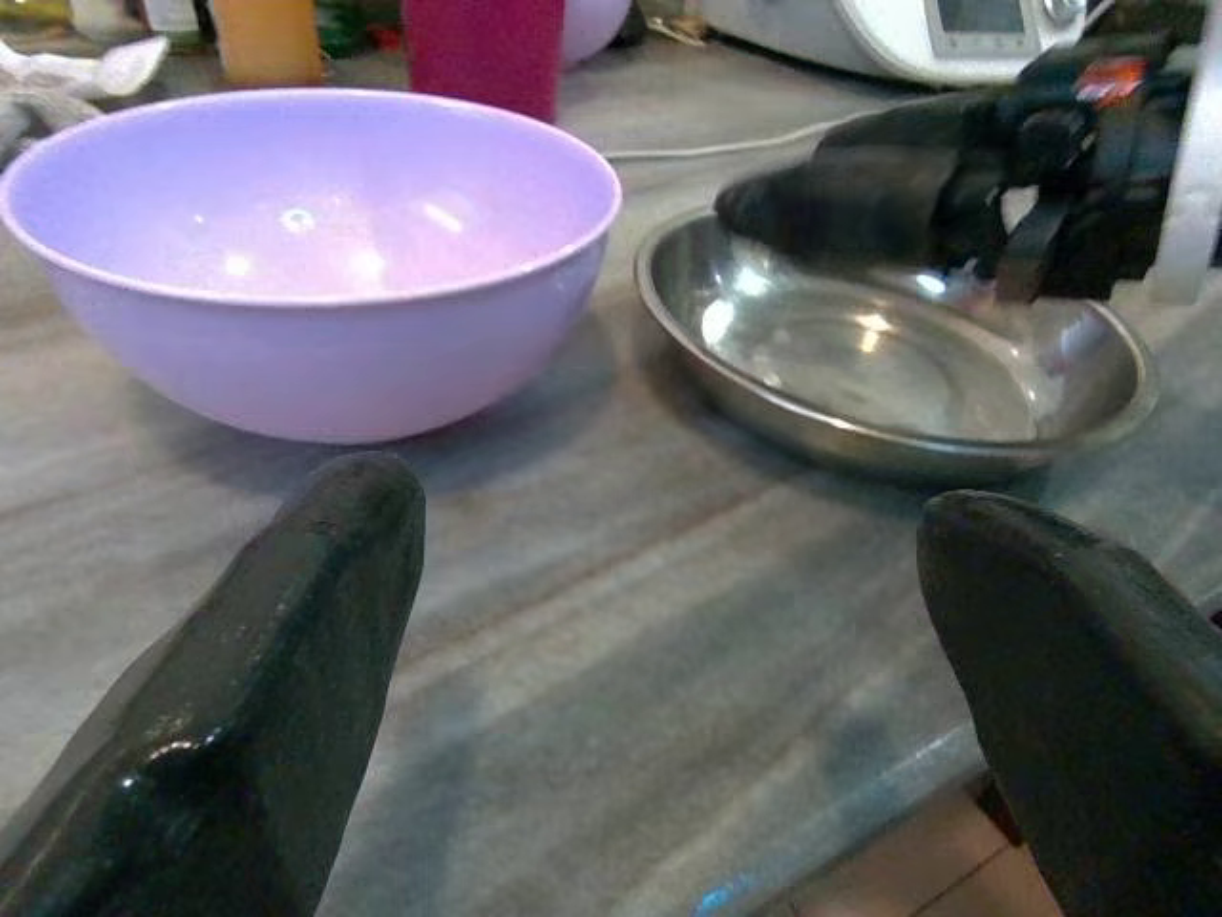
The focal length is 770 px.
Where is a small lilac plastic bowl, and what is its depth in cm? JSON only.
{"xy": [325, 266], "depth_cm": 24.5}
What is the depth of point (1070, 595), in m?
0.071
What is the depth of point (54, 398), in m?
0.209
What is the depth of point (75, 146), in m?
0.193
